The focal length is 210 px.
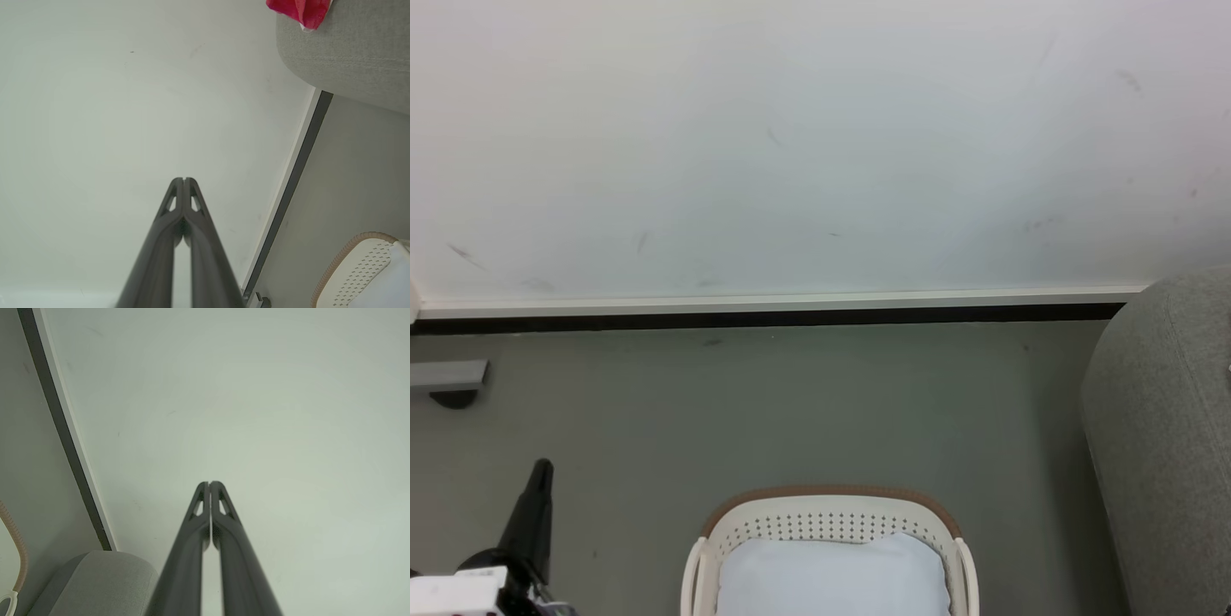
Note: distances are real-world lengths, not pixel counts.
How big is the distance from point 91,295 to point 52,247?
351 millimetres

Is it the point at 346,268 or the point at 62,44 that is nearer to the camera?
the point at 346,268

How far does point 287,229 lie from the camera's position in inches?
32.82

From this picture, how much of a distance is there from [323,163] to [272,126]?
0.199m

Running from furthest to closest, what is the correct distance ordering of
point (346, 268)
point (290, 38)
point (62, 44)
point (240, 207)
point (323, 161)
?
point (240, 207) > point (323, 161) > point (62, 44) > point (346, 268) > point (290, 38)

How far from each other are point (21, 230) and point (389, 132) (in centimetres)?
117.0

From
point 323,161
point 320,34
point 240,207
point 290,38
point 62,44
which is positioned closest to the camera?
point 320,34

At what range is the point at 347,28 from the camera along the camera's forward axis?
0.215m

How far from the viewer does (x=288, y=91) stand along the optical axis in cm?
65.2

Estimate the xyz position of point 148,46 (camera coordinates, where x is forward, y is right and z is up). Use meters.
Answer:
(0.540, -0.146, 0.273)

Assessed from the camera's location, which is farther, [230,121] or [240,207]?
[240,207]

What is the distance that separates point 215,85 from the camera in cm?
60.9

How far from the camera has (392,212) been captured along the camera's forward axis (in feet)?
1.551

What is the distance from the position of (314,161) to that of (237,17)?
19.49 inches

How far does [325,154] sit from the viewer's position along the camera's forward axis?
2.256 feet

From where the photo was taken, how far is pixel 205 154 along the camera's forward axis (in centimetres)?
69.4

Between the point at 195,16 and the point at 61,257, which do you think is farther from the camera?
the point at 61,257

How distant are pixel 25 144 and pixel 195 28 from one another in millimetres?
586

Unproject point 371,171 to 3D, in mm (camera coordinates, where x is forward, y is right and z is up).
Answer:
(534, 404, -42)

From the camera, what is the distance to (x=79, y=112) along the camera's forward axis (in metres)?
0.573

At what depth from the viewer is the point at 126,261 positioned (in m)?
0.846

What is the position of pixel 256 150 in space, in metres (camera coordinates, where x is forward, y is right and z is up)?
(0.717, 0.168, 0.014)

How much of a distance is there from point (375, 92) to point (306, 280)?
2.290 feet
